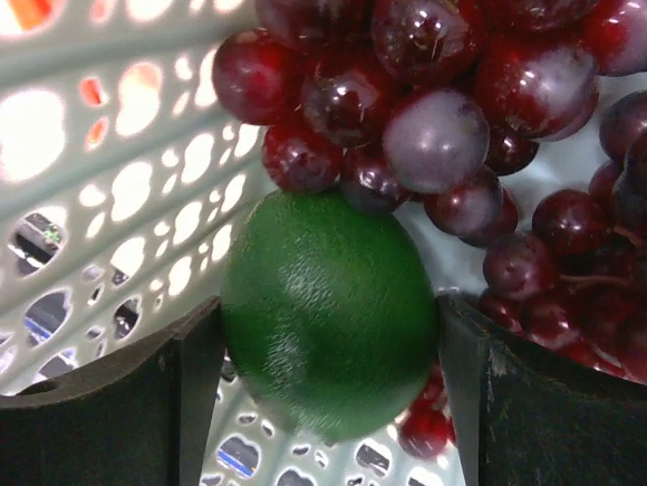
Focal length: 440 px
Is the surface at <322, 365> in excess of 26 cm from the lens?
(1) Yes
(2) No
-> 2
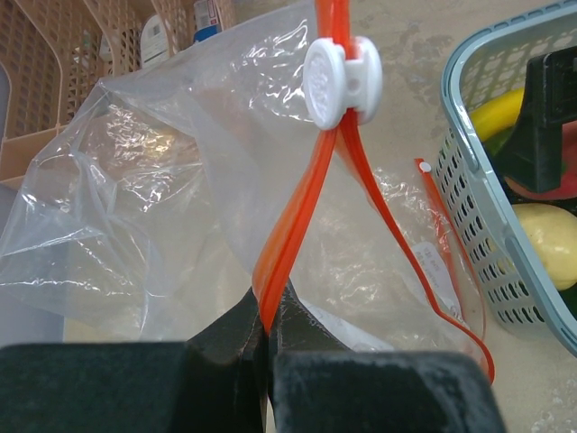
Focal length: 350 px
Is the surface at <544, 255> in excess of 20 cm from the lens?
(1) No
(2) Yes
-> 2
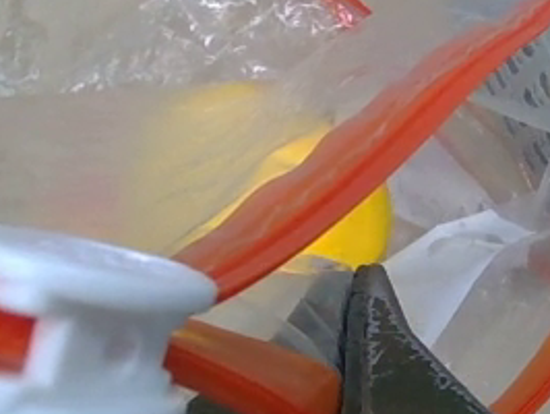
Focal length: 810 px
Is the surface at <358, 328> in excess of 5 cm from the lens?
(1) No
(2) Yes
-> 2
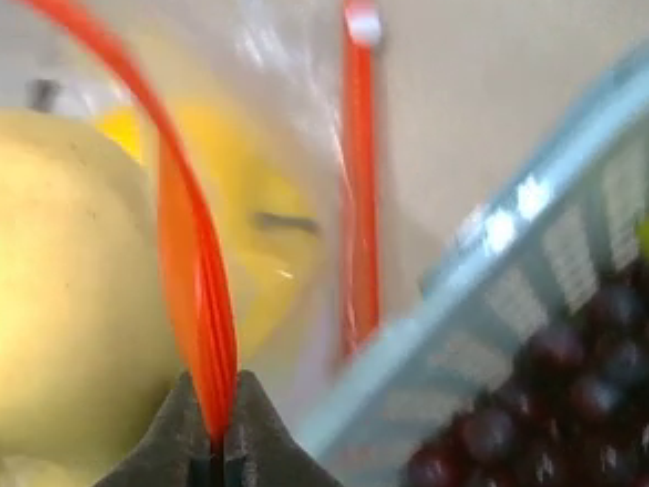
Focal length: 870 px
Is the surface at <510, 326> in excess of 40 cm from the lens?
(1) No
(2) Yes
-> 1
